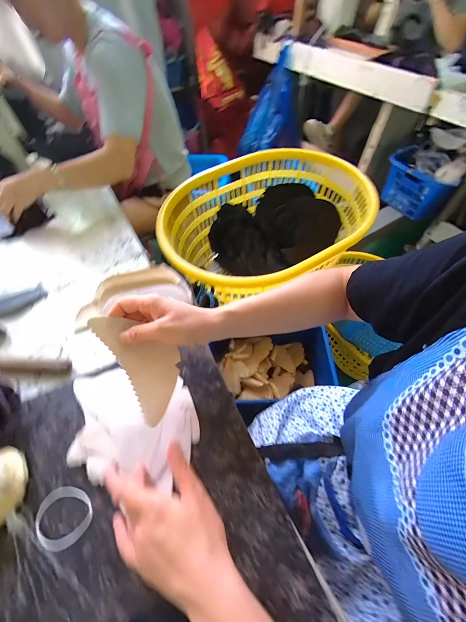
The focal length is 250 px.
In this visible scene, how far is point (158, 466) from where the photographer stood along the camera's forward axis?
0.34m

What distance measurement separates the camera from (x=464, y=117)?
929 mm

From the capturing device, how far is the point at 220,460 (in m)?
0.34

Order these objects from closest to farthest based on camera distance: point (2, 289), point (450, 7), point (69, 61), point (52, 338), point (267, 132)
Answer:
1. point (52, 338)
2. point (2, 289)
3. point (69, 61)
4. point (450, 7)
5. point (267, 132)

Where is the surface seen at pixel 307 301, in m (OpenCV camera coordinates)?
(0.105, -0.014, 0.358)

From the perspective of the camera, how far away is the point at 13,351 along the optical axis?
17.77 inches

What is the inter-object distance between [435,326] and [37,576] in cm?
50.4

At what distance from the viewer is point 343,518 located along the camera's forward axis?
35.9 centimetres

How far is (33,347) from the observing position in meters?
0.46

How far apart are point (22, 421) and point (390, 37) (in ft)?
5.82

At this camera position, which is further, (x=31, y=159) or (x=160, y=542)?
(x=31, y=159)

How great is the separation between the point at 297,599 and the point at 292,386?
58.4cm

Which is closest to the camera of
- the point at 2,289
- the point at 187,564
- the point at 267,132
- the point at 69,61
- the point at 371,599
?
the point at 187,564

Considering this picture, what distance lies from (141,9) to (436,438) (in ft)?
5.98

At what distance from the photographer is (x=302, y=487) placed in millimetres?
426

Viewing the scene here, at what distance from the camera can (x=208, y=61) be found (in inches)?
53.38

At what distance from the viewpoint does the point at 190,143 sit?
184.2 cm

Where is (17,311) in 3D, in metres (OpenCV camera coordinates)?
(-0.426, 0.001, 0.499)

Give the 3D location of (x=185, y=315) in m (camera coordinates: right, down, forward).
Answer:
(-0.058, 0.006, 0.310)

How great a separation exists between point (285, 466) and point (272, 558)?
0.16m

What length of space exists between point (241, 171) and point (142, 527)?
0.90m

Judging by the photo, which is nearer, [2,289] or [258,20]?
[2,289]

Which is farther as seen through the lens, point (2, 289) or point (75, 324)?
point (2, 289)
